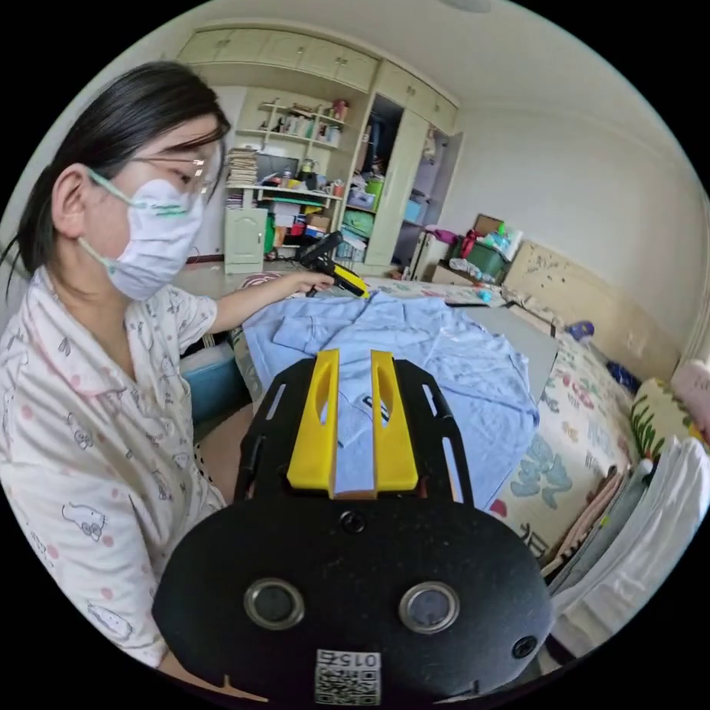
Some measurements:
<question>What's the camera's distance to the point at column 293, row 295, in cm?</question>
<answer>58.4cm.</answer>
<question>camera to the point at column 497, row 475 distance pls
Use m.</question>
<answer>0.241m.</answer>
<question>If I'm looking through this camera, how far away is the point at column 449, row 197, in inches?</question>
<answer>85.8in.</answer>
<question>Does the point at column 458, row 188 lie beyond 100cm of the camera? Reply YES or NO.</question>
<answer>YES.</answer>
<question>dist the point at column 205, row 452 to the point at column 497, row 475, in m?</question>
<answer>0.591m.</answer>
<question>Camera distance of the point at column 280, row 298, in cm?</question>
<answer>55.1cm.</answer>
